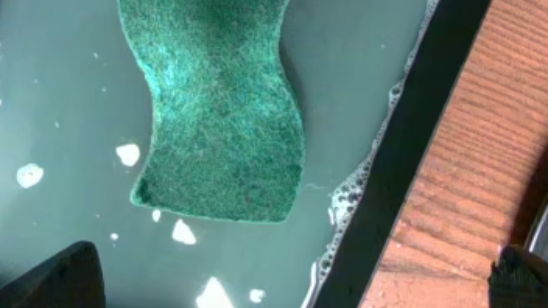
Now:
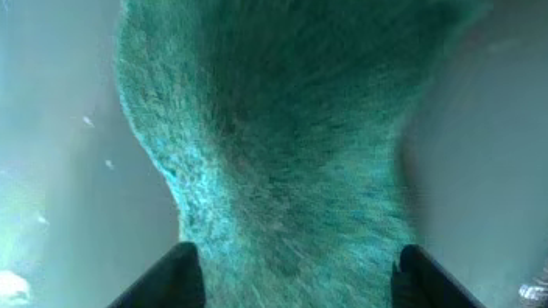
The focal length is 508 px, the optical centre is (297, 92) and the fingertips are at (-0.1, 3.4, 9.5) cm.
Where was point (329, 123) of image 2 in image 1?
[240, 20]
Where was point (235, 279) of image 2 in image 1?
[191, 127]
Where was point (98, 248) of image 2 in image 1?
[93, 139]
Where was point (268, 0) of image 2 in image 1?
out of view
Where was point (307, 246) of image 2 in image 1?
[233, 98]
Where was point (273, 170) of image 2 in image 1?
[211, 47]
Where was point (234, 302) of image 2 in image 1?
[190, 143]
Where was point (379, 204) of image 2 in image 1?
[273, 78]
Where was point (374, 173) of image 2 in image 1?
[268, 58]
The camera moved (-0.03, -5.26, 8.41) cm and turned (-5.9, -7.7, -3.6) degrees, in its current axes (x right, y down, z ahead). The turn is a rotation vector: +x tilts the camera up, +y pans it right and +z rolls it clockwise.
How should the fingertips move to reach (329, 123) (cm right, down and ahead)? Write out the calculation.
Same point in image 1: (240, 20)
Lens distortion: small
Corrected for the turn = (240, 20) rotated by (5.9, 7.7, 3.6) degrees = (314, -35)
Parallax in y = -35 - 123 = -158 px
Pixels from centre = -35 - 92 = -127 px
Depth = (focal length * move down - pixels from centre * move ahead) / parallax = (508 * (-5.26) - (-127) * 8.41) / (-158) = (-2672.08 - (-1068.07)) / (-158) = -1604.01 / (-158) = 10.2 cm
Right of the camera = (x - centre x) * depth / focal length = (329 - 297) * 10.2 / 508 = 0.6 cm
Down from the camera = (y - centre y) * depth / focal length = (123 - 92) * 10.2 / 508 = 0.6 cm
From the fingertips = (right, down, depth) - fingertips = (0.6, 0.6, 10.2) - (-0.1, 3.4, 9.5) = (0.7, -2.8, 0.7) cm
Between the fingers? no
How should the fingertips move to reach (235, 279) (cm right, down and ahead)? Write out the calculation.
Same point in image 1: (191, 127)
Lens distortion: small
Corrected for the turn = (191, 127) rotated by (5.9, 7.7, 3.6) degrees = (260, 70)
Parallax in y = 70 - 279 = -209 px
Pixels from centre = 70 - 92 = -22 px
Depth = (focal length * move down - pixels from centre * move ahead) / parallax = (508 * (-5.26) - (-22) * 8.41) / (-209) = (-2672.08 - (-185.02)) / (-209) = -2487.06 / (-209) = 11.9 cm
Right of the camera = (x - centre x) * depth / focal length = (235 - 297) * 11.9 / 508 = -1.5 cm
Down from the camera = (y - centre y) * depth / focal length = (279 - 92) * 11.9 / 508 = 4.4 cm
From the fingertips = (right, down, depth) - fingertips = (-1.5, 4.4, 11.9) - (-0.1, 3.4, 9.5) = (-1.4, 1.0, 2.4) cm
Between the fingers? no
